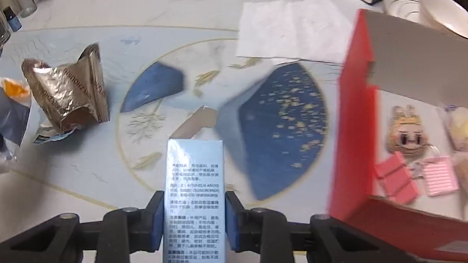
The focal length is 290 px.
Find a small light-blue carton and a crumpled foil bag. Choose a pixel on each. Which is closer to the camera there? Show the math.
Small light-blue carton: pixel (194, 176), depth ~ 12.7 cm
Crumpled foil bag: pixel (68, 95), depth ~ 27.5 cm
Depths: 12.7 < 27.5
Closer: small light-blue carton
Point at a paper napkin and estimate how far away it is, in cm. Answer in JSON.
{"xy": [290, 28], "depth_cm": 37.8}
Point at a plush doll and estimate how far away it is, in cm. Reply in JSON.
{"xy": [408, 135], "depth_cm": 23.7}
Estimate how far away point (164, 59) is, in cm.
36.8
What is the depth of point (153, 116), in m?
0.314
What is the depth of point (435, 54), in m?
0.250
